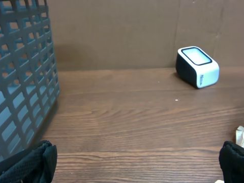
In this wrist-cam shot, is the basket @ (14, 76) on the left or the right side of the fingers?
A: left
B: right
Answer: A: left
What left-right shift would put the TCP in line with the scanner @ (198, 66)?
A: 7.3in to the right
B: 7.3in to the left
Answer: A: 7.3in to the right
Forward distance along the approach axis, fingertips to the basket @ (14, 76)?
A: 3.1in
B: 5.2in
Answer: B: 5.2in
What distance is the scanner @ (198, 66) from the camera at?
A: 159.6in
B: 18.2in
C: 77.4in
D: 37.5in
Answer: B: 18.2in
